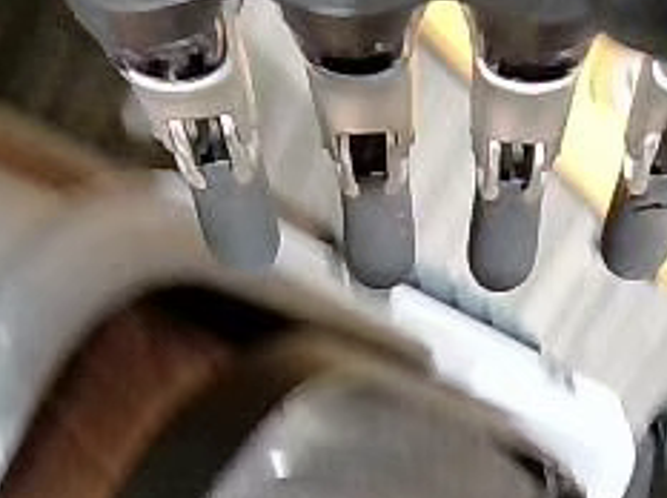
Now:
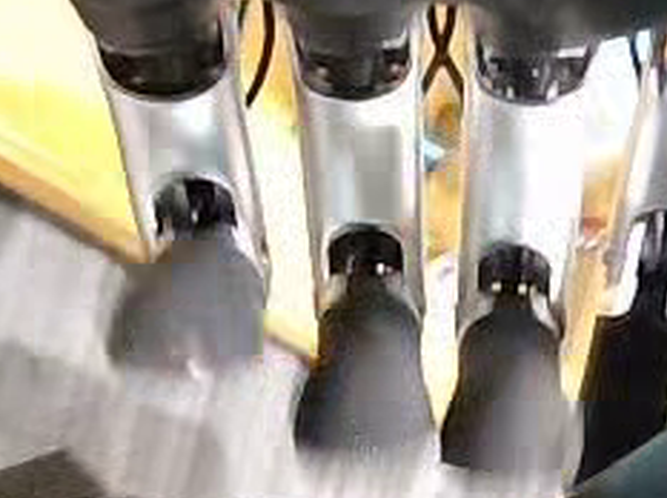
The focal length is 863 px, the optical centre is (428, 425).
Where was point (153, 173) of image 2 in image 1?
moved
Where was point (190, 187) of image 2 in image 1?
moved
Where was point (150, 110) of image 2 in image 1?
moved
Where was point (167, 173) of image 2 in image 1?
moved
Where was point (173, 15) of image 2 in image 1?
on the gripper
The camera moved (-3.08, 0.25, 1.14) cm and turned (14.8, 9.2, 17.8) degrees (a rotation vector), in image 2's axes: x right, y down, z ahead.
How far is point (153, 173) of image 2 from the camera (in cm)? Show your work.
In image 1: it moved, so can't triangulate
Depth ≈ 12.7 cm
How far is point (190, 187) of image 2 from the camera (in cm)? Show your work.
In image 1: it moved, so can't triangulate
Depth ≈ 12.9 cm
